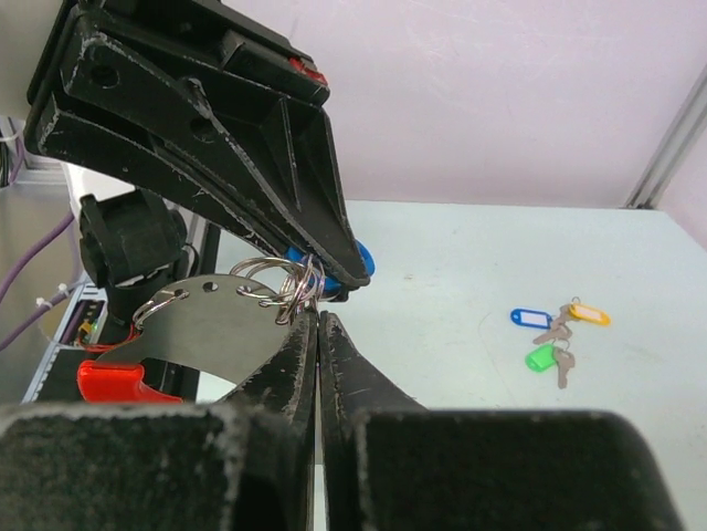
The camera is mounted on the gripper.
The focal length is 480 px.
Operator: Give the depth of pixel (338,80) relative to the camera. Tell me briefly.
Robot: It's about 67.5 cm away.
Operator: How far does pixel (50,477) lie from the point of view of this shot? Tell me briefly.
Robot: It's roughly 3.0 cm from the lens.
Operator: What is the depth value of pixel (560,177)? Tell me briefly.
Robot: Depth: 82.3 cm.
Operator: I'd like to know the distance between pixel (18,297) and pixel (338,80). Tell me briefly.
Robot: Around 49.2 cm.
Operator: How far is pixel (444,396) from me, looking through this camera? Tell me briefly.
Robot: It's 47.4 cm away.
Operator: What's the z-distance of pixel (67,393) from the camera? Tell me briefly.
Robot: The camera is 41.5 cm from pixel (67,393).
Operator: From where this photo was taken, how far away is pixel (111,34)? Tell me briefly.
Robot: I'd estimate 13.5 cm.
